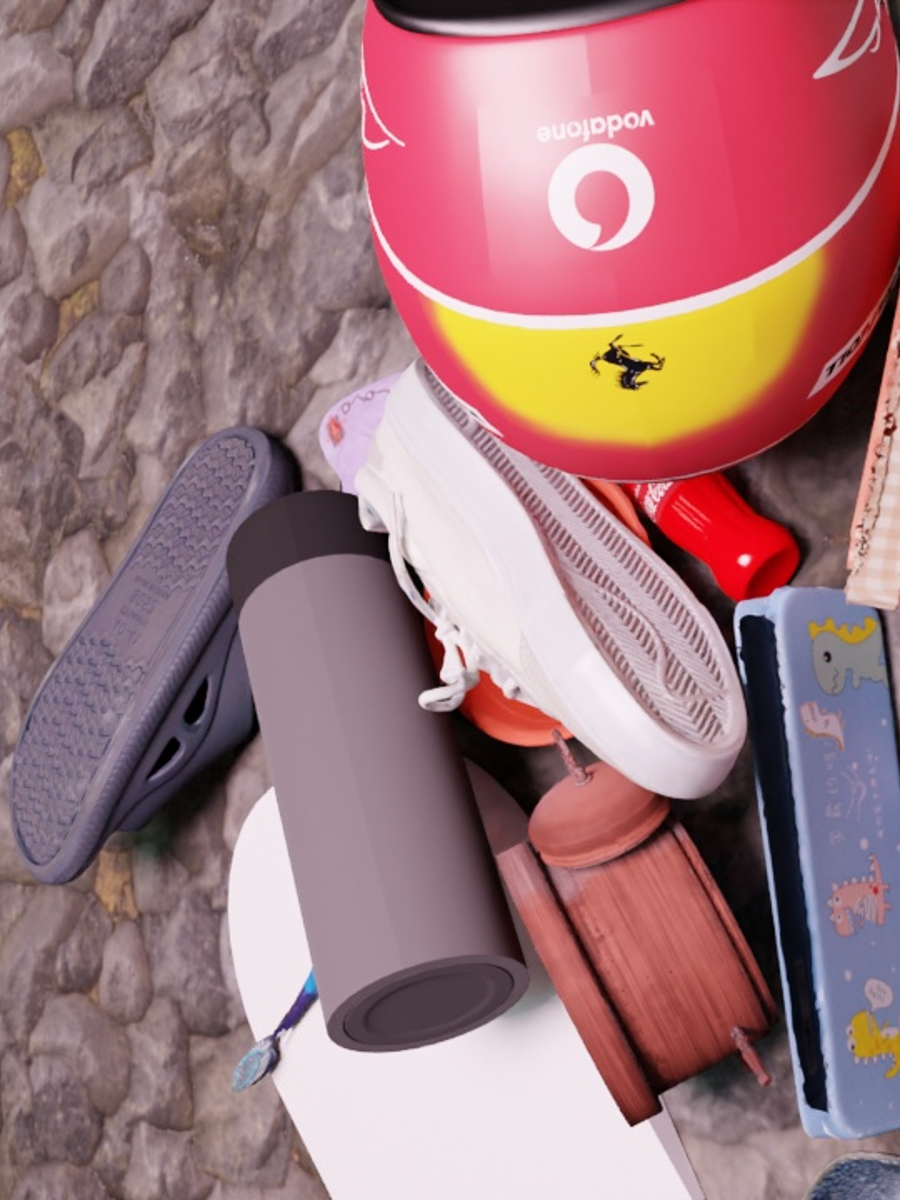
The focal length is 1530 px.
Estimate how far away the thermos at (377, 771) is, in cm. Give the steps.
Edges: (303, 491), (441, 1042)
Real size across the line of sight ~ 24.8 cm
Size in pixels = sqrt((441 - 303)**2 + (1042 - 491)**2) = 568 px
Depth = focal length * real size / size in pixels = 1530 * 24.8 / 568 = 66.8 cm
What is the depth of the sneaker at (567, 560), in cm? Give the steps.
Edges: (352, 482), (734, 764)
Real size across the line of sight ~ 19.4 cm
Size in pixels = sqrt((734 - 352)**2 + (764 - 482)**2) = 475 px
Depth = focal length * real size / size in pixels = 1530 * 19.4 / 475 = 62.5 cm
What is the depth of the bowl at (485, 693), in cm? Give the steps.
Edges: (460, 710), (649, 540)
Real size across the line of sight ~ 11.5 cm
Size in pixels = sqrt((649 - 460)**2 + (710 - 540)**2) = 254 px
Depth = focal length * real size / size in pixels = 1530 * 11.5 / 254 = 69.3 cm
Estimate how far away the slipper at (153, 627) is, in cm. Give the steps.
Edges: (294, 464), (31, 875)
Real size across the line of sight ~ 27.0 cm
Size in pixels = sqrt((294 - 31)**2 + (875 - 464)**2) = 488 px
Depth = focal length * real size / size in pixels = 1530 * 27.0 / 488 = 84.7 cm
